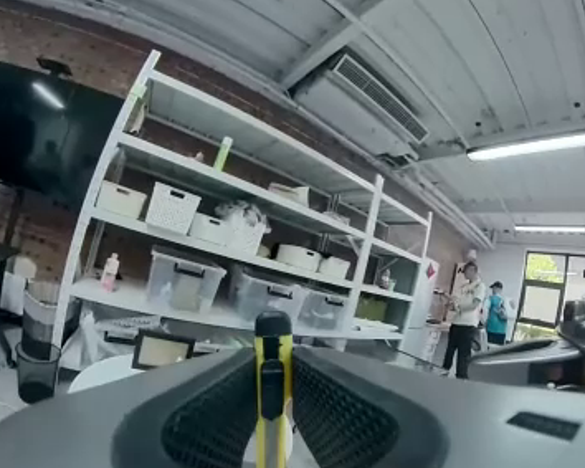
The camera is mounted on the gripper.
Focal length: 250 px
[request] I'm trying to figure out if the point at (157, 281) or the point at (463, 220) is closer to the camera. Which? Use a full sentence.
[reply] Between the point at (157, 281) and the point at (463, 220), the one that comes first in depth is the point at (157, 281).
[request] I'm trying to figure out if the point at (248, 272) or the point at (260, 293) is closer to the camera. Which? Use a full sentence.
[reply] Between the point at (248, 272) and the point at (260, 293), the one that comes first in depth is the point at (260, 293).
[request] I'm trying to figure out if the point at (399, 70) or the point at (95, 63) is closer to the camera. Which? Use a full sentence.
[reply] Between the point at (399, 70) and the point at (95, 63), the one that comes first in depth is the point at (95, 63).
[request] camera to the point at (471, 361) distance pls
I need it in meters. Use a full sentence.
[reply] The estimated depth of the point at (471, 361) from the camera is 0.20 m.
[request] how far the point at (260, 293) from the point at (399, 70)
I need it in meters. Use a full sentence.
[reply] Taking depth into account, the point at (260, 293) and the point at (399, 70) are 2.24 m apart.
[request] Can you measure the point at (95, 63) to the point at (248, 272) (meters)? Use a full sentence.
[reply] The vector from the point at (95, 63) to the point at (248, 272) has a length of 2.18 m.
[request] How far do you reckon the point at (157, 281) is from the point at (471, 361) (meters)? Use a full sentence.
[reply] The actual distance between the point at (157, 281) and the point at (471, 361) is close to 1.34 m.
